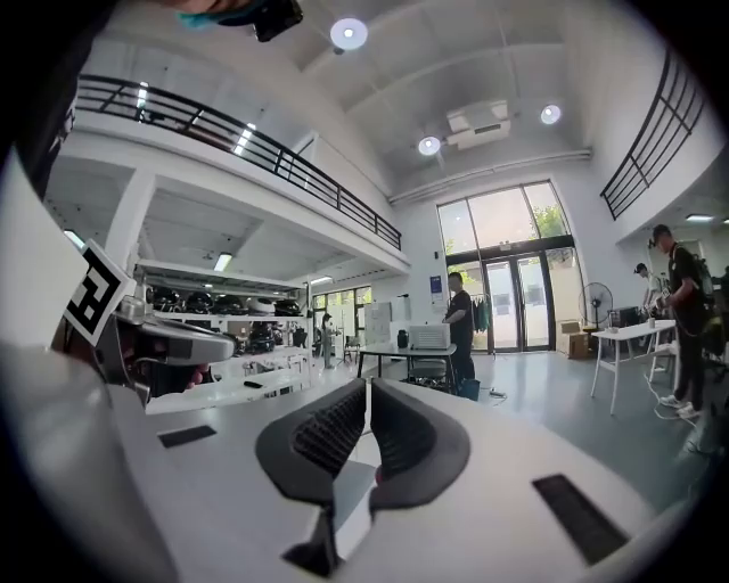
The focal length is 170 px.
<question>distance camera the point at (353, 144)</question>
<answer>356.8 cm.</answer>
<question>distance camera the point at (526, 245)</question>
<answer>337.7 cm.</answer>
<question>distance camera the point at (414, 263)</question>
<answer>489.5 cm.</answer>
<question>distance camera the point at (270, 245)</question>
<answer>305.1 cm.</answer>
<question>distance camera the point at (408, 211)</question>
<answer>517.5 cm.</answer>
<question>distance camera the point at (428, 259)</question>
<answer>466.1 cm.</answer>
